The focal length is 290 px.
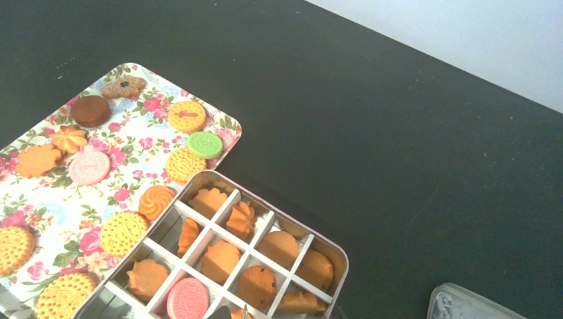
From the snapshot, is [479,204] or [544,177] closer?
[479,204]

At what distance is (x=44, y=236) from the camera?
0.982 feet

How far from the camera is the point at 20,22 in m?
0.449

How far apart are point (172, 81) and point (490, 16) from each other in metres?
0.520

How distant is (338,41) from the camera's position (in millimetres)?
523

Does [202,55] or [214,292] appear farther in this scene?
[202,55]

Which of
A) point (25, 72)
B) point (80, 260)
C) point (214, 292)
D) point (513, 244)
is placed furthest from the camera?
point (25, 72)

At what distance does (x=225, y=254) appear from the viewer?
29.3cm

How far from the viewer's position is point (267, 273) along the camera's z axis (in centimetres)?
29.8

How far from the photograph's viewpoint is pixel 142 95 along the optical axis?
0.404 m

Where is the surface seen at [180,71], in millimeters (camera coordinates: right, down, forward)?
(-150, -136, 438)

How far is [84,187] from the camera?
0.329 metres

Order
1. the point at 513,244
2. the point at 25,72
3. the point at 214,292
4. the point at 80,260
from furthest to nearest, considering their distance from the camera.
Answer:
the point at 25,72 > the point at 513,244 > the point at 80,260 > the point at 214,292

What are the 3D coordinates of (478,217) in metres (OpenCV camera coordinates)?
(0.265, 0.076, 0.377)

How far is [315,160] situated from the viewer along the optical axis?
1.277 ft

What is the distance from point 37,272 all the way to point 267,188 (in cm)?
25.1

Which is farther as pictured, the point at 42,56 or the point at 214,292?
the point at 42,56

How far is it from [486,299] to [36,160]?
532mm

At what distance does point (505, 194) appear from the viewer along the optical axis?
0.401 m

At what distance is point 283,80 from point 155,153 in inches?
8.73

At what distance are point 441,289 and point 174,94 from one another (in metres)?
0.416

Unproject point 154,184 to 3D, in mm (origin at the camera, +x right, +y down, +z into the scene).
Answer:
(-148, 29, 342)

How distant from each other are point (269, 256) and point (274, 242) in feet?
0.051
